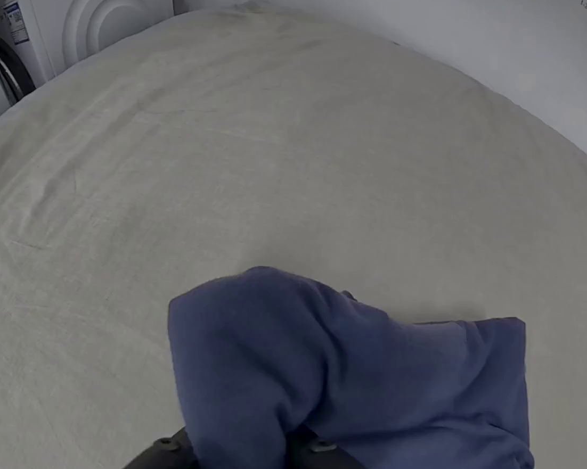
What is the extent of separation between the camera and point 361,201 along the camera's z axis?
0.26 m

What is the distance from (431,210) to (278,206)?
14.4 centimetres

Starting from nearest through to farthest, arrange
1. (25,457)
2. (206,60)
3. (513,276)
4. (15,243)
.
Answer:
(25,457) < (15,243) < (513,276) < (206,60)

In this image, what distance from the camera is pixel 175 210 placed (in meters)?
0.23

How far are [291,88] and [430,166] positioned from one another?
20.2cm

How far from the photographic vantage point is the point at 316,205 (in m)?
0.25

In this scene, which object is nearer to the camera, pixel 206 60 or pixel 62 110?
pixel 62 110

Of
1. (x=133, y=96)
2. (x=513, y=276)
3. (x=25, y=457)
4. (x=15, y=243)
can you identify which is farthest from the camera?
(x=133, y=96)

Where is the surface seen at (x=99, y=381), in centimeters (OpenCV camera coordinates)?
(-11.7, 8.6, 14.1)

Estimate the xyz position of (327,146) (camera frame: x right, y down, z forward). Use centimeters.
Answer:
(3.6, -9.1, 30.5)

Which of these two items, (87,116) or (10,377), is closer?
(10,377)

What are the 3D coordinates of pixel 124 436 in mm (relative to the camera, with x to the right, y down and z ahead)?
(-94, 112, 124)

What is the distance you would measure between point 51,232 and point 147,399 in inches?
6.74

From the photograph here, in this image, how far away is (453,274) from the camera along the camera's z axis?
0.23m

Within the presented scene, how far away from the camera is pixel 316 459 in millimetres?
74

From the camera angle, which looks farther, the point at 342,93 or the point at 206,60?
the point at 206,60

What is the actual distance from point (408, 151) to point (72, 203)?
0.35 meters

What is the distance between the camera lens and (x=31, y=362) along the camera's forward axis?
0.14 meters

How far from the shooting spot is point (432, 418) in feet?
0.45

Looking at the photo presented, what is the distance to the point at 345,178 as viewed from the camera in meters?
0.28

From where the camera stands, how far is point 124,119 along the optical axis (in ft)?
1.01

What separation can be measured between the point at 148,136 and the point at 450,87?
23.21 inches

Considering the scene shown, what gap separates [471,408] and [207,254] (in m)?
0.20
